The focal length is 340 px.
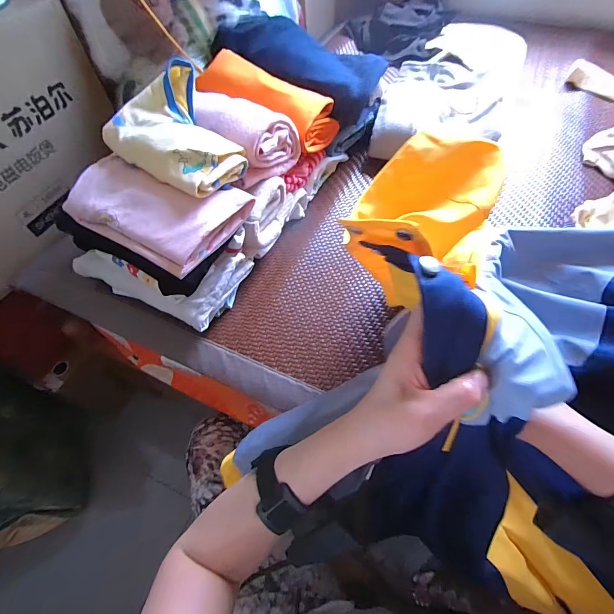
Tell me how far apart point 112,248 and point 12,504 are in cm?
79.5

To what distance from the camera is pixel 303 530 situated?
0.288 meters

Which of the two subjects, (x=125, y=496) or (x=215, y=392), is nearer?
(x=215, y=392)

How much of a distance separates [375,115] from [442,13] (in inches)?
21.20

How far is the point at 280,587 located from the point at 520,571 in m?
0.304

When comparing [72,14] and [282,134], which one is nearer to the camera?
[282,134]

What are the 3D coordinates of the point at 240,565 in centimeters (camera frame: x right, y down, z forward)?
(-5.6, 21.6, 28.3)

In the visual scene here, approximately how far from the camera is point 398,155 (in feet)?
1.253

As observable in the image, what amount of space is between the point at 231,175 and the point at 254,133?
64 millimetres

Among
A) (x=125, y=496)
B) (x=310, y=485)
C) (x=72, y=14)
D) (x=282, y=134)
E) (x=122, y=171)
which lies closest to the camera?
(x=310, y=485)

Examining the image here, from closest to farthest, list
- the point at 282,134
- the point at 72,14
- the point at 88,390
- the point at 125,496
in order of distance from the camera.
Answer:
the point at 282,134 < the point at 72,14 < the point at 88,390 < the point at 125,496

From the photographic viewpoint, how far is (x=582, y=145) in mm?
668

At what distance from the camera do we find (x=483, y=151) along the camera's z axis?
39.6cm

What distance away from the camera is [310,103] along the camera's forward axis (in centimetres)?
51.3

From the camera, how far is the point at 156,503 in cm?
133.5

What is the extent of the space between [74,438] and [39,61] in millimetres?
838

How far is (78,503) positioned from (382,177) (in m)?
1.146

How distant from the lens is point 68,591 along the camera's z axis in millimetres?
1186

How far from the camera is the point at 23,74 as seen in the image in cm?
48.9

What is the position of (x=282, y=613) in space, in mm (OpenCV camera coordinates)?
(-33, 402, 444)

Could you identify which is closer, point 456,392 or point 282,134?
point 456,392

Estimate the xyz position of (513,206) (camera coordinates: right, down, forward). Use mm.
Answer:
(370, -180, 605)

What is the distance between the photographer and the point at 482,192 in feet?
1.258
